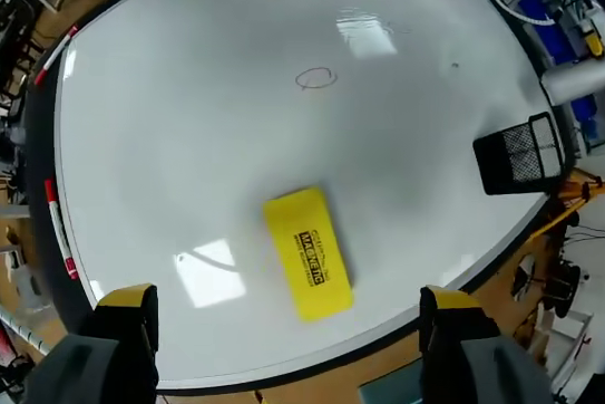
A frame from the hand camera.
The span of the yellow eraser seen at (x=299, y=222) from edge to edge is 4 centimetres.
